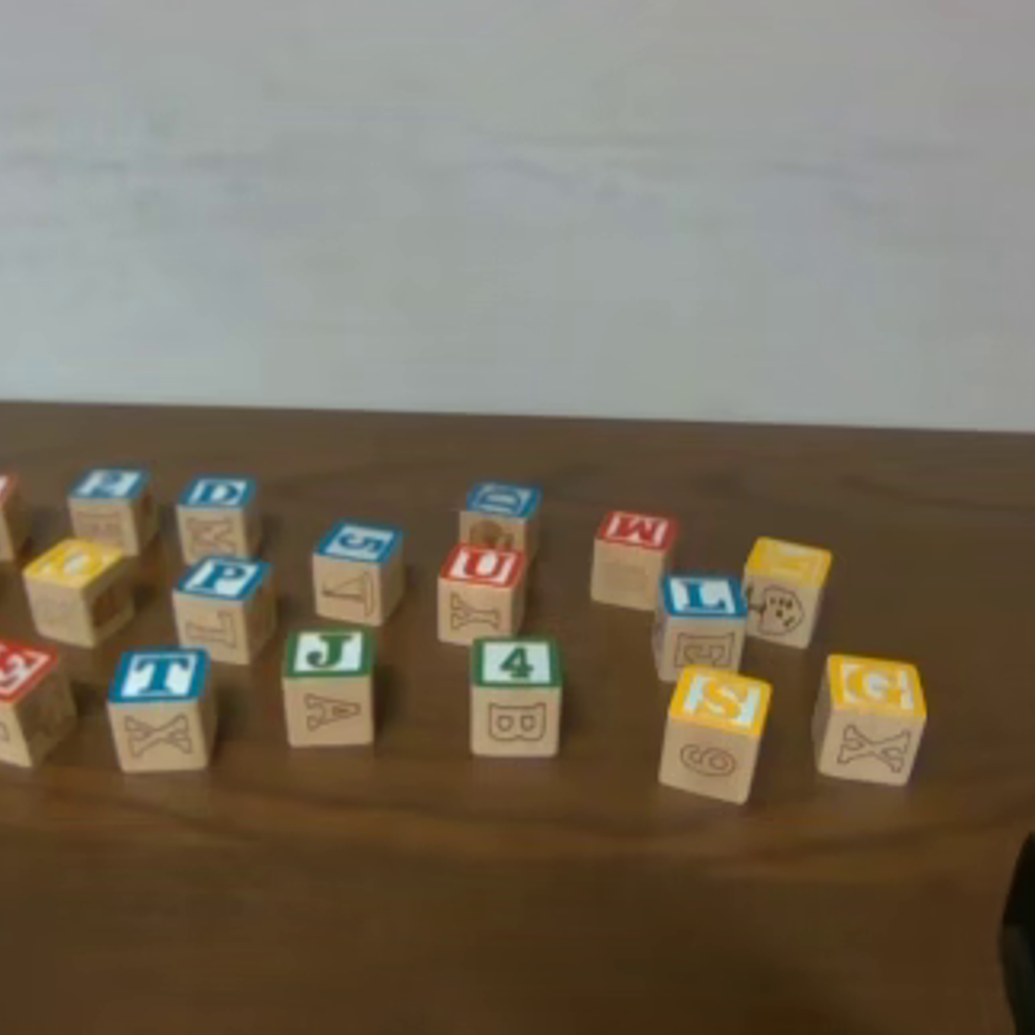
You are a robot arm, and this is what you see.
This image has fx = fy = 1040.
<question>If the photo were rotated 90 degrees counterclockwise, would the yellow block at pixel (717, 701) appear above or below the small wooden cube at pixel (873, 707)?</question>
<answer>below</answer>
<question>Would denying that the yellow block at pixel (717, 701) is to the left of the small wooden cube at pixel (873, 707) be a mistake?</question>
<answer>yes</answer>
